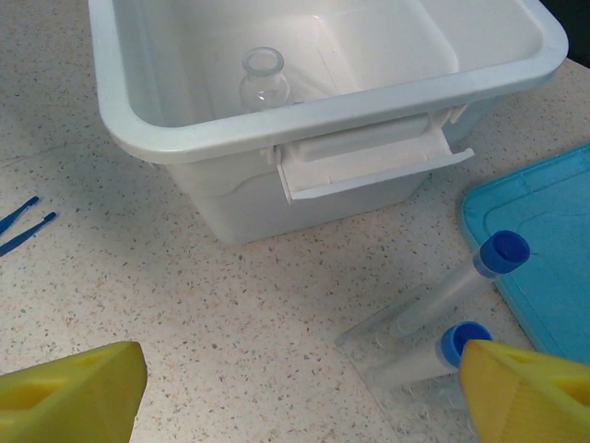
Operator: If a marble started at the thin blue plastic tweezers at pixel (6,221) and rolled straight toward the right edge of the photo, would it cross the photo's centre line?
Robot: yes
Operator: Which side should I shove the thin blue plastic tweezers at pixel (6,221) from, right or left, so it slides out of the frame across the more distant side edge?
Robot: left
